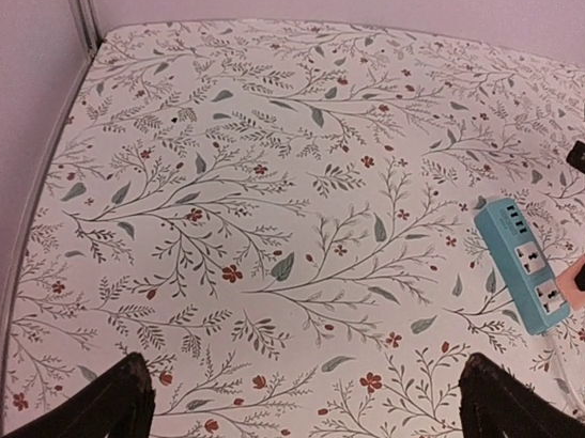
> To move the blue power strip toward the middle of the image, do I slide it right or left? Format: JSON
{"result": "left"}
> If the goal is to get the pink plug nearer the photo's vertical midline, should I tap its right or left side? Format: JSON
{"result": "right"}
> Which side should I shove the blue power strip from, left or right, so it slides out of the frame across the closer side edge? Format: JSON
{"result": "left"}
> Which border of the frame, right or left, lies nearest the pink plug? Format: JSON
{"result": "right"}
